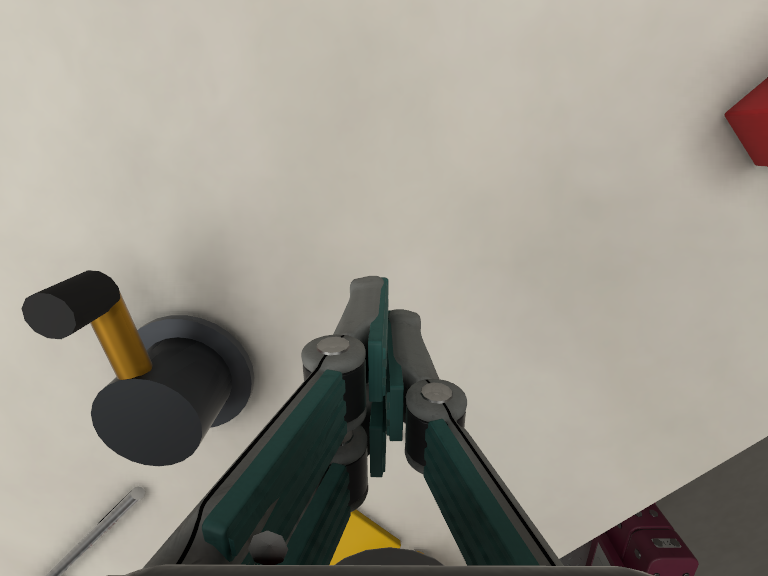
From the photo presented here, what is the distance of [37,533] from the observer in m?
0.375

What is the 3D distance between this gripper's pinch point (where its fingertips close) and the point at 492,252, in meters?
0.169

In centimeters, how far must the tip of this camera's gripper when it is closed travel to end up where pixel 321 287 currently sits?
16.1

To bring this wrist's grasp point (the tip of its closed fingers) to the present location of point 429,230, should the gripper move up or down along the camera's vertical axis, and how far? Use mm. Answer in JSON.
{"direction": "up", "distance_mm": 62}

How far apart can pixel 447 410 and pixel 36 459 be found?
429 mm

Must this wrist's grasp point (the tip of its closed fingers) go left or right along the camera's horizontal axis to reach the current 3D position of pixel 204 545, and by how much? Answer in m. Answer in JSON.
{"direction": "left", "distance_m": 0.024}

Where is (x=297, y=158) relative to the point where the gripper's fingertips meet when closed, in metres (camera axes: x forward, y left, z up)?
(0.120, 0.057, 0.107)

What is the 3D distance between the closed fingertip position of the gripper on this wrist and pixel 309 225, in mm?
159

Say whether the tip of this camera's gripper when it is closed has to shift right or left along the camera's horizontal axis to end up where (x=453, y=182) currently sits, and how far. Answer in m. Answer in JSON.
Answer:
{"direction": "right", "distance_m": 0.046}

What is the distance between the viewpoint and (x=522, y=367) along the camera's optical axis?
30.8cm

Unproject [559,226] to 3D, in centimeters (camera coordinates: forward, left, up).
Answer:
(26.7, -12.2, 4.3)

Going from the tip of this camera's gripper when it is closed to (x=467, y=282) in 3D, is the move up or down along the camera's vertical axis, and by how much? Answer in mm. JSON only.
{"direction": "up", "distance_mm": 26}

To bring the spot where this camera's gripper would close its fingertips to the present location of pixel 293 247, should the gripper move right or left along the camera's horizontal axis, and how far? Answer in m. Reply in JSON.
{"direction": "left", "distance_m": 0.065}

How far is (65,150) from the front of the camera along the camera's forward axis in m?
0.248

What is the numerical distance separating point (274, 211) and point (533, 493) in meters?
0.338

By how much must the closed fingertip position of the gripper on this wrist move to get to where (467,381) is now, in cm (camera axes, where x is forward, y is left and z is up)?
(18.2, -6.7, -5.4)

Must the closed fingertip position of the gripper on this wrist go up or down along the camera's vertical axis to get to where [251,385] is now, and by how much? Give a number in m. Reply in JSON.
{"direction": "down", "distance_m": 0.054}

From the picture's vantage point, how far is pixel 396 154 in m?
0.250

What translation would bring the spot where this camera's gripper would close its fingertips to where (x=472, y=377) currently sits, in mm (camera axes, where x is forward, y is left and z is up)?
(180, -71, -51)

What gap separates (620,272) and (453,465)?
263 millimetres
